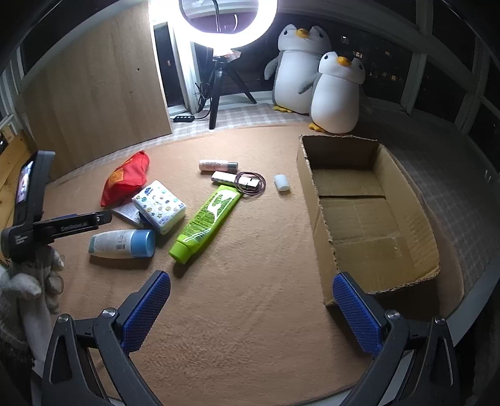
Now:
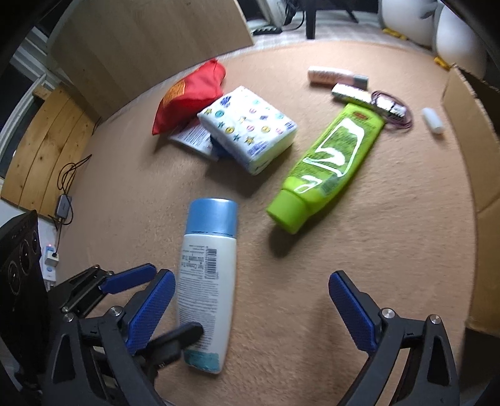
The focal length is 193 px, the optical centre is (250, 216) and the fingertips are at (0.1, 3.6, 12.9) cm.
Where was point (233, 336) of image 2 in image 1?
[159, 328]
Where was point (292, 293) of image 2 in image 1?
[188, 296]
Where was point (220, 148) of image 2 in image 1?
[144, 219]
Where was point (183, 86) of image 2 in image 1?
[122, 173]
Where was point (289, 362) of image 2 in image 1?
[194, 339]
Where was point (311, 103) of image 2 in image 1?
[199, 186]
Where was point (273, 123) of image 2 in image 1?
[172, 204]
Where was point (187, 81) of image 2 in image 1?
[124, 169]
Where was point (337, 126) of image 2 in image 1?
[209, 202]
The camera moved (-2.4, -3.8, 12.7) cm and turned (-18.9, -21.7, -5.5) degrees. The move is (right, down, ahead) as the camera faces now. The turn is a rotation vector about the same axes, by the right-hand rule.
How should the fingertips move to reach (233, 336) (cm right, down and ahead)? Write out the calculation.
In image 1: (159, 328)
Lens distortion: too large to triangulate
Depth by eye ≈ 13.4 cm
Right of the camera ≈ -1.4 cm
Down from the camera ≈ 9.7 cm
From the fingertips = (right, down, depth) - fingertips = (-1.4, 9.7, 13.4) - (0.1, 3.6, 12.9) = (-1.5, 6.1, 0.5) cm
Is that point where the fingertips would close? no
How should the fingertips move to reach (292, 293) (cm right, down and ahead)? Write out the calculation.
In image 1: (188, 296)
Lens distortion: too large to triangulate
Depth by eye ≈ 13.1 cm
Right of the camera ≈ 3.1 cm
Down from the camera ≈ 5.6 cm
From the fingertips = (right, down, depth) - fingertips = (3.1, 5.6, 13.1) - (0.1, 3.6, 12.9) = (3.0, 2.0, 0.2) cm
Is that point where the fingertips would close? no
